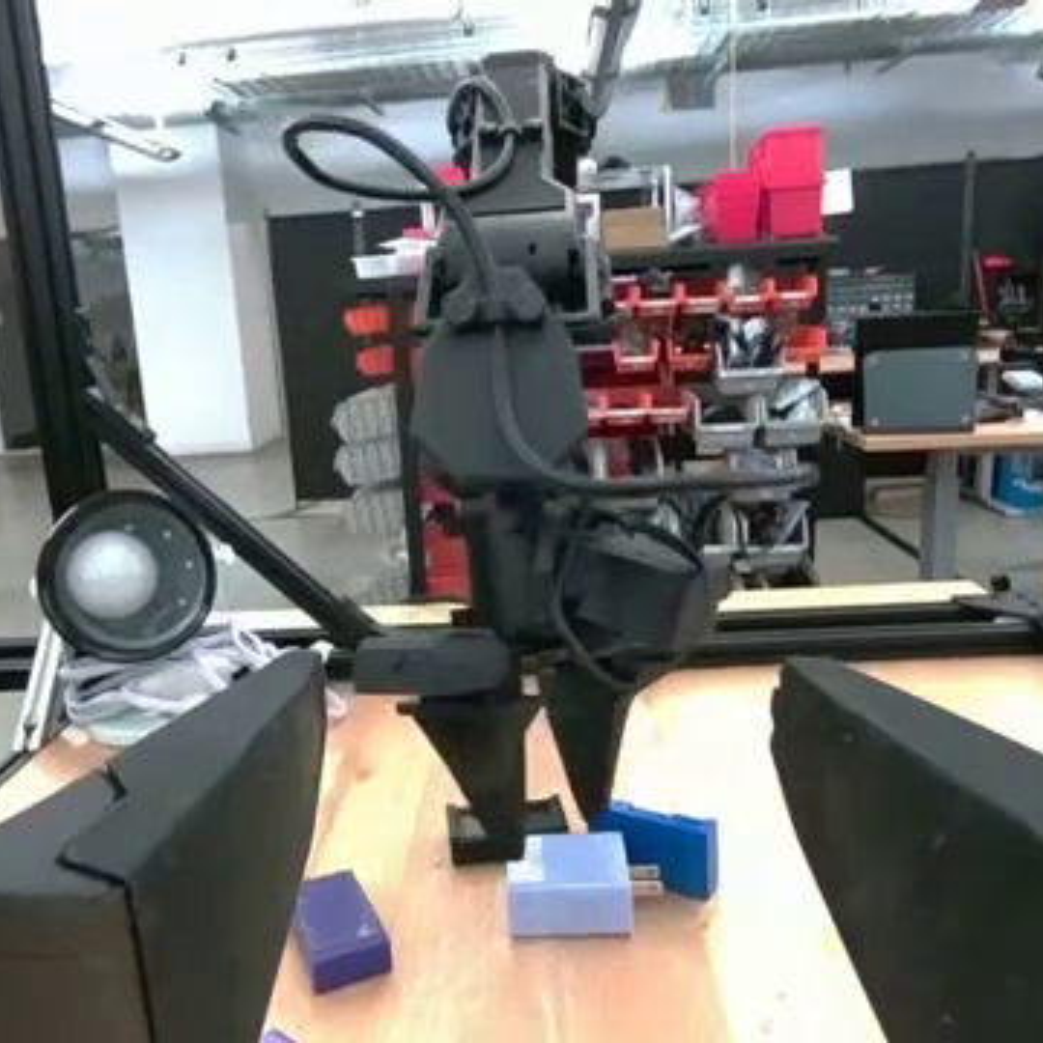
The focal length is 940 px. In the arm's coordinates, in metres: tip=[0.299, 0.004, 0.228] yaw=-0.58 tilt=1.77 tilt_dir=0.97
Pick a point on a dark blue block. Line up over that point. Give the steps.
Dark blue block: pixel (670, 841)
Going straight down, the gripper lands: below the image
Error right in the image: about 0.082 m
Error up in the image: about 0.307 m
Image right, in the arm's axes = (cos(yaw), sin(yaw)) = (cos(-0.58), sin(-0.58)) = (0.836, -0.548)
Image up, in the arm's axes = (-sin(yaw), cos(yaw)) = (0.548, 0.836)
Move = error right * image right + error up * image up = 0.082 * (0.836, -0.548) + 0.307 * (0.548, 0.836) = (0.237, 0.212) m
Goal = tip + move = (0.299, 0.004) + (0.237, 0.212) = (0.536, 0.216) m
Length of the move = sqrt(0.237^2 + 0.212^2) = 0.318 m
Lined up already (within 0.02 m)? 0.318 >= 0.02, so no
